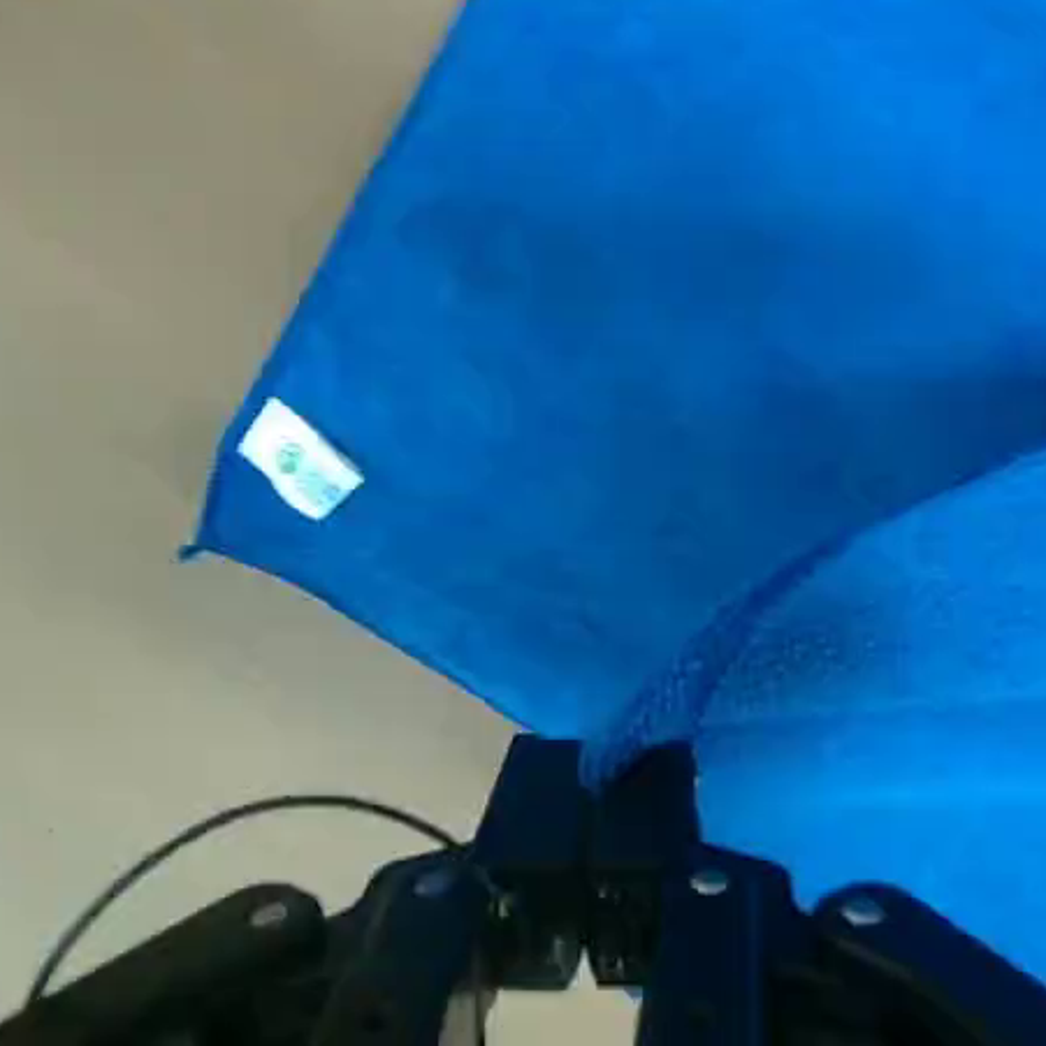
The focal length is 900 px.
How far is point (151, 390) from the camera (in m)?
0.27
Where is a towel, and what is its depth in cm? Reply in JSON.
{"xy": [884, 281], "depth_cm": 22.1}
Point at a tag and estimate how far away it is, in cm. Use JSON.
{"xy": [302, 460], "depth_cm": 26.9}
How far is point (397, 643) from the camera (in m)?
0.30
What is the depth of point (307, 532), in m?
0.28
